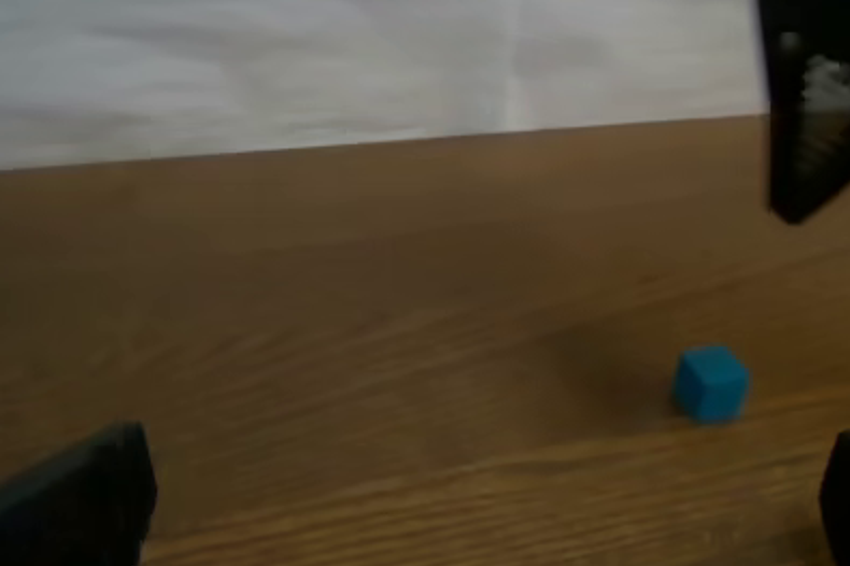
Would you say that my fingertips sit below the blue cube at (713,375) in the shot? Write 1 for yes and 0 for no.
1
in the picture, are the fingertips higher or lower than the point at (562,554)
higher
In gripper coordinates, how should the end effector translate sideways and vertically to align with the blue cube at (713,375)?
10.6 cm right; 15.8 cm down
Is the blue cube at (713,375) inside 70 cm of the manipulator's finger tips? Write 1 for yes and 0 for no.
1
